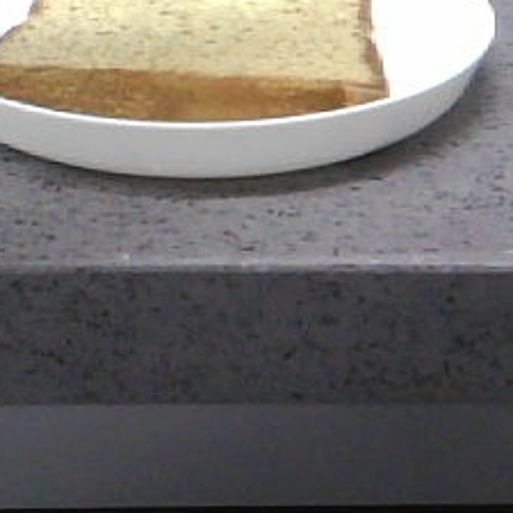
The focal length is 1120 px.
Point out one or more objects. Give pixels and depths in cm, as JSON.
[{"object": "white round plate", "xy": [434, 35], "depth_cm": 37.7}]
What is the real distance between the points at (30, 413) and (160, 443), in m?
0.036
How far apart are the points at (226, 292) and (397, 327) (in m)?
0.041
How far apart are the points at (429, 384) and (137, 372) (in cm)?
7.1
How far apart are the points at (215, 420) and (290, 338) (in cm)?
4.8
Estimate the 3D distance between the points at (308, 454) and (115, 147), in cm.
10.1
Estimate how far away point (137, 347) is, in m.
0.267
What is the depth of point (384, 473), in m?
0.308
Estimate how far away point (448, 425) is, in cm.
30.2
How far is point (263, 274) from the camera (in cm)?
25.9
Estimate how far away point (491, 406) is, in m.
0.300
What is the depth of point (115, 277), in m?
0.259
